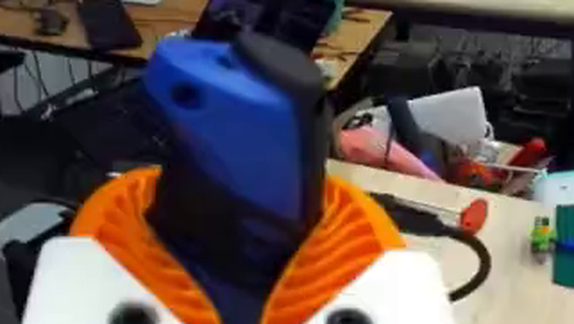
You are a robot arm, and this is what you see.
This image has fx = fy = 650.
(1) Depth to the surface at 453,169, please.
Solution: ~1.091 meters
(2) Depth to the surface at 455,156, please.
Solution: ~1.098 meters
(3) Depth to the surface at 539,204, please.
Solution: ~0.852 meters
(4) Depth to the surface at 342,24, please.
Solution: ~1.819 meters
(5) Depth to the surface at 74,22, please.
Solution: ~1.780 meters
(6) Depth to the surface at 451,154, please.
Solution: ~1.105 meters
